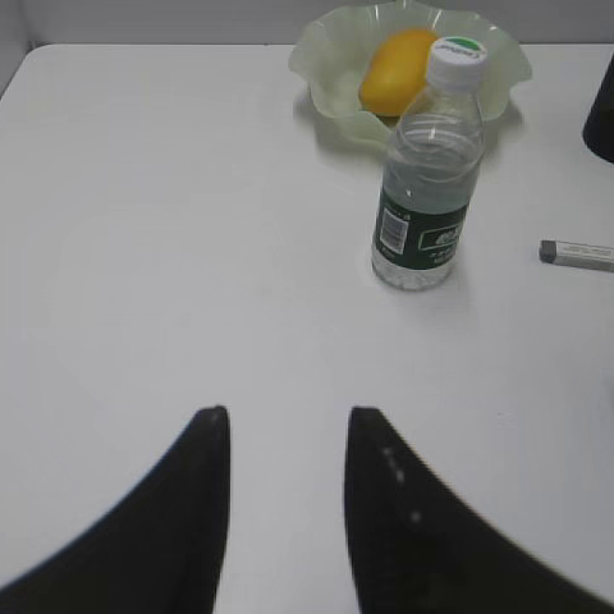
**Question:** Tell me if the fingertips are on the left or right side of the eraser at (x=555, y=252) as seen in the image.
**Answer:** left

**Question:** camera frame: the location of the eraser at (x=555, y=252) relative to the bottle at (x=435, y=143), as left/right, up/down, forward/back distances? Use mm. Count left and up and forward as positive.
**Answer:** -112, -59, 94

